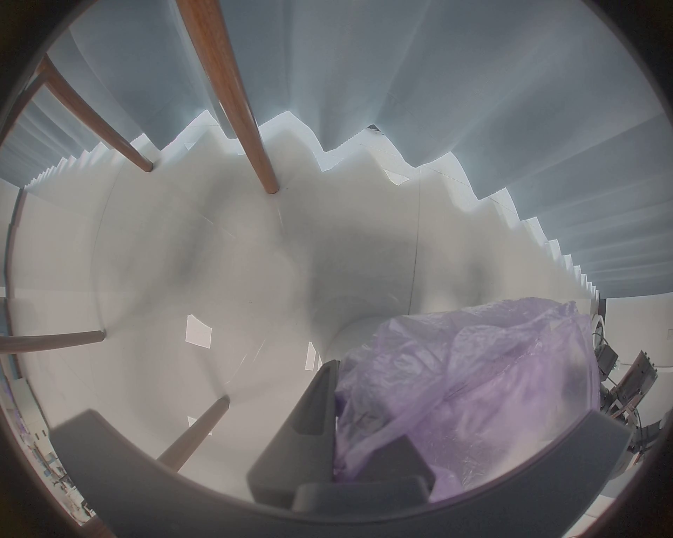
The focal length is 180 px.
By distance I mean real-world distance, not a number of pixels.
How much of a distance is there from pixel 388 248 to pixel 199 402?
500 millimetres

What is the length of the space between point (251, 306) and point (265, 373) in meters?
0.13

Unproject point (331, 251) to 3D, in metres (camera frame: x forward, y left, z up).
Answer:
(0.330, 0.010, 0.033)

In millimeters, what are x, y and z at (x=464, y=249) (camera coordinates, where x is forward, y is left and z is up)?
(380, -309, 49)

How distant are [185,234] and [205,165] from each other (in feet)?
0.53

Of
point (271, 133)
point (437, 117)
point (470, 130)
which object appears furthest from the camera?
point (271, 133)

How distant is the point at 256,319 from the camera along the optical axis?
29.8 cm

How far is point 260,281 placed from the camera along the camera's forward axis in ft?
1.00

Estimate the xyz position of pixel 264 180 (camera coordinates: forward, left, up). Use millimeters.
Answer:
(274, 122, 150)

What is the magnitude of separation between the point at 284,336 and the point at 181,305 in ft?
0.70

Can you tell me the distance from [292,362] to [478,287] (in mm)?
454

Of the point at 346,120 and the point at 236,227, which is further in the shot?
the point at 236,227

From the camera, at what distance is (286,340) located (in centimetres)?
30.3

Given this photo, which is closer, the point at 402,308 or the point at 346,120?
the point at 346,120

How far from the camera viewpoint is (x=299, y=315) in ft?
1.02

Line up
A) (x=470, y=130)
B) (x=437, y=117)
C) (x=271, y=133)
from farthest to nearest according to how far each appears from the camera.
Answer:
(x=271, y=133), (x=470, y=130), (x=437, y=117)

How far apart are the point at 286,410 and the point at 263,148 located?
0.44m

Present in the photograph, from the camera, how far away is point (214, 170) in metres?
0.31

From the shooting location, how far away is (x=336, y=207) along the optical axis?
34.0 centimetres

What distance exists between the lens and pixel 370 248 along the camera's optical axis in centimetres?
34.2

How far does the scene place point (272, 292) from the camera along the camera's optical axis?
30.7 cm

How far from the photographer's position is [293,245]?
12.63 inches

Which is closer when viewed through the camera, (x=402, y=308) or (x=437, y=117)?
(x=437, y=117)
